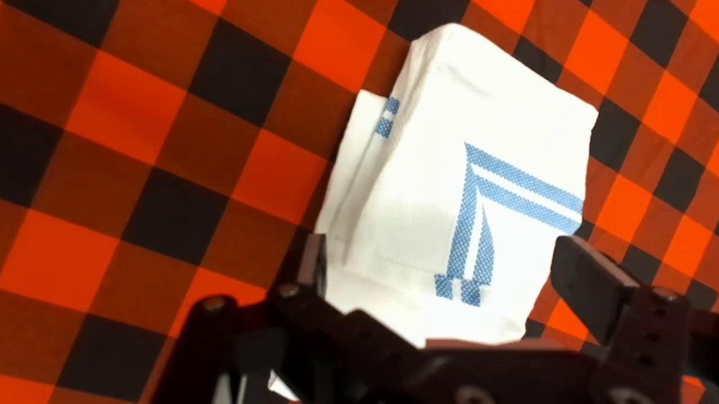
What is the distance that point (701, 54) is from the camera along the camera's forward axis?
0.30 meters

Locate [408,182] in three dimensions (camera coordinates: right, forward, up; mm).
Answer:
(26, 215, 10)

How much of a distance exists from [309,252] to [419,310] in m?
0.11

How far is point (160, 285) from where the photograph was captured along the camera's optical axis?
22.0 cm

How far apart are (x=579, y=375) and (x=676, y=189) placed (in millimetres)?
307

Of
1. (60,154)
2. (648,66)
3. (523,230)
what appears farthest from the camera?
(648,66)

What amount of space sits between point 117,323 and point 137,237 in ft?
0.16

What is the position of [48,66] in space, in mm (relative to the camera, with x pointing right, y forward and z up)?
(-142, 188, 62)

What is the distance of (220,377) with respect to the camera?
0.276 feet

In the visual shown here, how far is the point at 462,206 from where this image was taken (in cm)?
22.6

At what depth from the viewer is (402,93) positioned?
0.23 meters

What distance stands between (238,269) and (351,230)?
0.223 feet

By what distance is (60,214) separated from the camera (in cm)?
20.0

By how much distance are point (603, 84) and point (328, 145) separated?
19.7cm

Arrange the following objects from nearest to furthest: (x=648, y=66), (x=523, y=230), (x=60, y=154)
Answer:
(x=60, y=154) < (x=523, y=230) < (x=648, y=66)

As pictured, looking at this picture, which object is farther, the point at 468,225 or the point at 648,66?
the point at 648,66

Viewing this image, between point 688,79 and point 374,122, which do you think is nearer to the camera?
point 374,122

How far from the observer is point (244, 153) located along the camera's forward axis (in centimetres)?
22.1

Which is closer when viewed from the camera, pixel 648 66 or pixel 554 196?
pixel 554 196

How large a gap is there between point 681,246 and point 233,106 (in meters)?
0.35

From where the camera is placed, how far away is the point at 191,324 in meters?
0.10

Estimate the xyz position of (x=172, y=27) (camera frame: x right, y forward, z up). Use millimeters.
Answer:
(-90, 200, 85)

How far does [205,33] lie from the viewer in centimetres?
20.5
